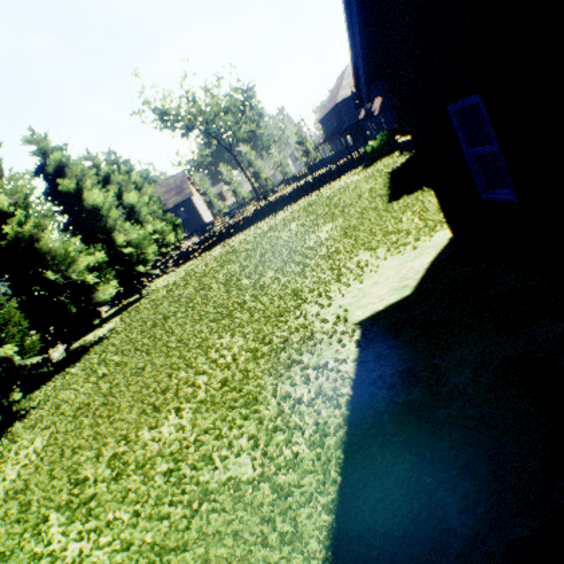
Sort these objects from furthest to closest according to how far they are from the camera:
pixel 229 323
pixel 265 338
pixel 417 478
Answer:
1. pixel 229 323
2. pixel 265 338
3. pixel 417 478

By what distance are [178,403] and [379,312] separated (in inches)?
163

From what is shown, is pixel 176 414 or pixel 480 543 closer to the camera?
pixel 480 543

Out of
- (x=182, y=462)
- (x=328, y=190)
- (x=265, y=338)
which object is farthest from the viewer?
(x=328, y=190)

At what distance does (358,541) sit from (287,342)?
16.6 ft

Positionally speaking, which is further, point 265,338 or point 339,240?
point 339,240

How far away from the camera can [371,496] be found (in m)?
3.62

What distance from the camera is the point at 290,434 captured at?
5212 mm

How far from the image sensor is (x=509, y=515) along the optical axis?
2.92 metres

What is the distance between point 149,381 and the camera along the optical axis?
411 inches

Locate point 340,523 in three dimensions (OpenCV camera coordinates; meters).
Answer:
(0.51, 2.08, 3.54)

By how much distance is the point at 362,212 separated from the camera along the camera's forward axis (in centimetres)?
1590

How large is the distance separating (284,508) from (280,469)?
677mm

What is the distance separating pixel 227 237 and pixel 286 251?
17.8m

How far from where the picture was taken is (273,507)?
13.8 feet

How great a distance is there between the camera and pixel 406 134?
32.3m

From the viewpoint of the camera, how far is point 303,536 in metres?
3.65

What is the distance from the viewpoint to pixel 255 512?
4.26 metres

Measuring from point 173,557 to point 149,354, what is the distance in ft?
29.9

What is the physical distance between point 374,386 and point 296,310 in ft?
15.1

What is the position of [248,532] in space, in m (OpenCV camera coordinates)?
(-0.32, 2.45, 4.07)

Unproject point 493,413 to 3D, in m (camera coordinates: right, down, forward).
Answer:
(1.98, 1.23, 3.83)

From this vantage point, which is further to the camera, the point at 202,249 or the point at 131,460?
the point at 202,249
